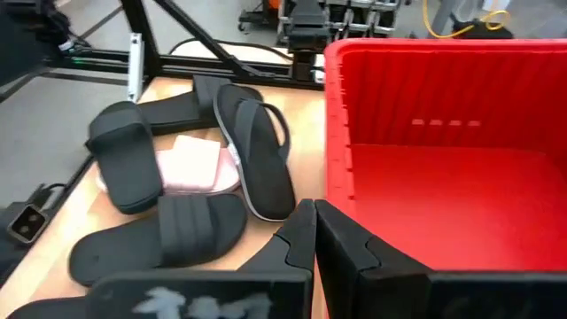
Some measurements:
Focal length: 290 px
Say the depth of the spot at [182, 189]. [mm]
441 millimeters.

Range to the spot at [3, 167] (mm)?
1579 millimeters.

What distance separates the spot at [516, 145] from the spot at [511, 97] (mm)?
123 millimeters.

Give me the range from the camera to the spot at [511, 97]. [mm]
452 millimeters.

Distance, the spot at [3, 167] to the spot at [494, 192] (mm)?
2213 millimeters.

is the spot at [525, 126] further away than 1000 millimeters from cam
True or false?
False.

